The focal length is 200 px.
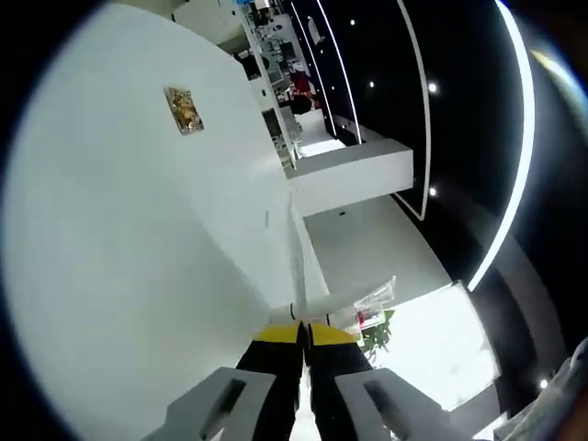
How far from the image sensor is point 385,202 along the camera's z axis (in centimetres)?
362.0

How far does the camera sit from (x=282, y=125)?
7.193ft

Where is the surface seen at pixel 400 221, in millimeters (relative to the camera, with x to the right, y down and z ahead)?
(1753, -197, 3192)

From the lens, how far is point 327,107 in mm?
5195

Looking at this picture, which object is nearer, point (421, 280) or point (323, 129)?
point (421, 280)

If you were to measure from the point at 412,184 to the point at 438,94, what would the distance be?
160.5 centimetres

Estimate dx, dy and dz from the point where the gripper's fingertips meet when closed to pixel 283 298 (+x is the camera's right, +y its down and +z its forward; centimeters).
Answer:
(-3.5, 7.6, 23.7)

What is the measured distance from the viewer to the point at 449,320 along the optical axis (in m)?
1.831

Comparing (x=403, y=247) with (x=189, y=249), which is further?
(x=403, y=247)

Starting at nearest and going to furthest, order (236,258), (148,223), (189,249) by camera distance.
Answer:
(148,223) → (189,249) → (236,258)

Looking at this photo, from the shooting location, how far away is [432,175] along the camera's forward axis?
2.388 meters

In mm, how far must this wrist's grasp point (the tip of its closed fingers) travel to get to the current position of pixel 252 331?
117

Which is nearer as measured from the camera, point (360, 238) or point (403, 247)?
point (403, 247)

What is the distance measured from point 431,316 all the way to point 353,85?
188.70 inches

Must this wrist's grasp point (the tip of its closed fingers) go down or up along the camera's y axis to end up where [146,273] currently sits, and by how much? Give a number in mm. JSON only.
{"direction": "up", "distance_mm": 24}

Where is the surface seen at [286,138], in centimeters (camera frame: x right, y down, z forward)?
(-21.8, -124.1, 233.4)

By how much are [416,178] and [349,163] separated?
1.267 metres

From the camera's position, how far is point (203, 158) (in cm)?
20.4

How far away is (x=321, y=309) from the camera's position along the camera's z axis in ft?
0.797

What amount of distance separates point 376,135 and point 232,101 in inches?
159.78

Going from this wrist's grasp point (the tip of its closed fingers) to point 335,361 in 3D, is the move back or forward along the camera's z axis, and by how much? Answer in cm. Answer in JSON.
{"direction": "back", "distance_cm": 5.8}

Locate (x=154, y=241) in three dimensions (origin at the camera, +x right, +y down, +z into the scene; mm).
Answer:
(-105, 6, 108)

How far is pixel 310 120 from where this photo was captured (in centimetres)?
548.9

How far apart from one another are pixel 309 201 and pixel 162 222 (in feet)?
9.024

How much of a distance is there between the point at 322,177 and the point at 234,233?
2503mm

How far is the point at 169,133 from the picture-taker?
0.458 feet

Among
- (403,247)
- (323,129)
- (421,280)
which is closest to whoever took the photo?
(421,280)
